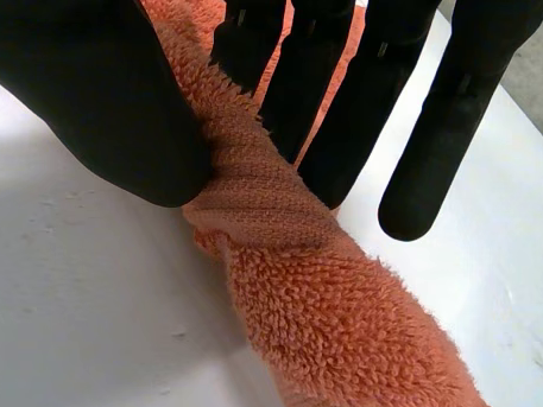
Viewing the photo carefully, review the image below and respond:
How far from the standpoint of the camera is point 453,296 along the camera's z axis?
0.21m

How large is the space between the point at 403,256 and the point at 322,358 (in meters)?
0.12

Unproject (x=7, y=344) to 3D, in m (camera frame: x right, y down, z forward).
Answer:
(-0.057, 0.031, 0.098)

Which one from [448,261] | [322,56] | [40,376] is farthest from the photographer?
[448,261]

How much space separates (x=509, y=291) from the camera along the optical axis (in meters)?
0.25

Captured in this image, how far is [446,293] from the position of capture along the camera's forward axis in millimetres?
213

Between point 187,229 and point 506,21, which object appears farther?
point 187,229

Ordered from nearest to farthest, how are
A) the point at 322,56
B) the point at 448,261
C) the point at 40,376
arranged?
1. the point at 40,376
2. the point at 322,56
3. the point at 448,261

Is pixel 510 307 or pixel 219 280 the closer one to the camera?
pixel 219 280

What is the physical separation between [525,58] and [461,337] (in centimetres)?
47.4

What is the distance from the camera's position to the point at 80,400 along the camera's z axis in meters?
0.10

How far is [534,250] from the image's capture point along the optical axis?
310 mm

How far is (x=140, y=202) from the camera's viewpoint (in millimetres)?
135

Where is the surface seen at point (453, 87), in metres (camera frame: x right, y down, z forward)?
(0.045, -0.029, 0.118)

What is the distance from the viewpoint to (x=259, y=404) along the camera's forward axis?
125mm

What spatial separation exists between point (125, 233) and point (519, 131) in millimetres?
481

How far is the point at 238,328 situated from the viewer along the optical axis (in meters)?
0.13

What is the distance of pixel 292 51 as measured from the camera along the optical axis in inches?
5.18

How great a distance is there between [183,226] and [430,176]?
2.79 inches

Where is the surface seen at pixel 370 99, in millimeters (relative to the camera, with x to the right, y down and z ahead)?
(26, -28, 128)

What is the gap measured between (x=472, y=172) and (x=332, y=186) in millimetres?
228

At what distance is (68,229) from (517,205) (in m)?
0.32

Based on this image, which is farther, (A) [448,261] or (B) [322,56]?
(A) [448,261]
